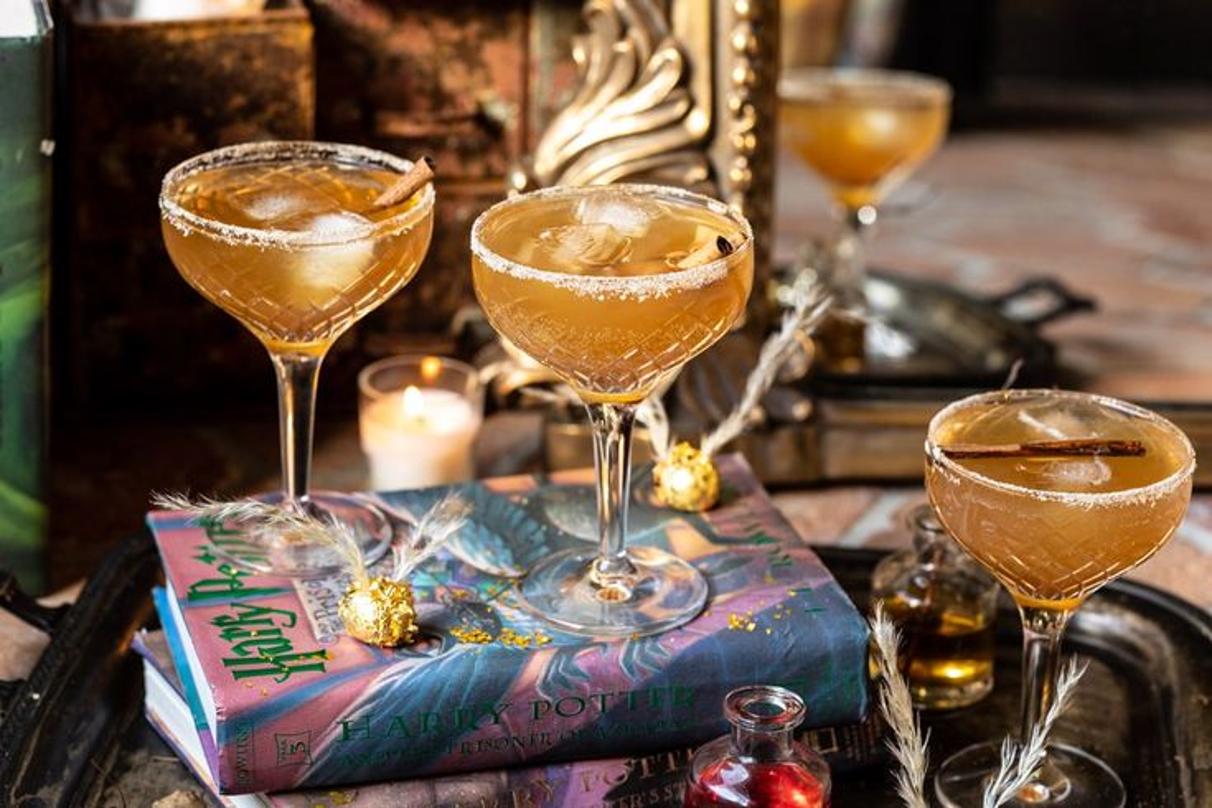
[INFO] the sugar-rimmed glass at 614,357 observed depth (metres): 0.936
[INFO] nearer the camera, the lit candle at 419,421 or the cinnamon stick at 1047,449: cinnamon stick
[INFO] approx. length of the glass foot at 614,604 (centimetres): 6.5
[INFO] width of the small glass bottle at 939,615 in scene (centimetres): 3.8
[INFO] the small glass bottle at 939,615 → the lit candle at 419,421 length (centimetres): 29.4
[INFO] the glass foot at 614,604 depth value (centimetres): 98.2
